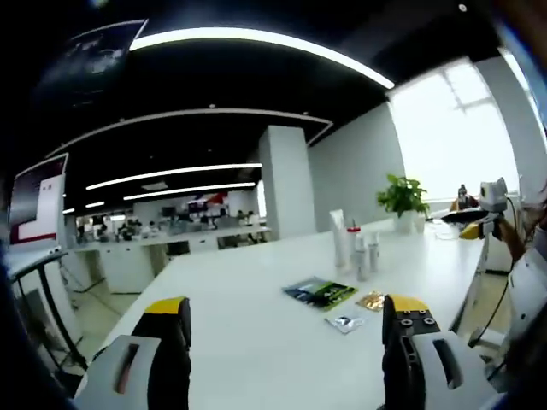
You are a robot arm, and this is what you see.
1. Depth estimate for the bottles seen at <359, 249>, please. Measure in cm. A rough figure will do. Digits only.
43
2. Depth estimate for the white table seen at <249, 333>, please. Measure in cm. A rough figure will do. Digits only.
26
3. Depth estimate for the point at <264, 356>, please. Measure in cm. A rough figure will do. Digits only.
20
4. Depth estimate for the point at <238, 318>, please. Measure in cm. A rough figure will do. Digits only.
32
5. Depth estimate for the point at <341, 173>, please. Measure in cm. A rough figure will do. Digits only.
355
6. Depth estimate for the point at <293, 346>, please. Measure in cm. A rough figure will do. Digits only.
22
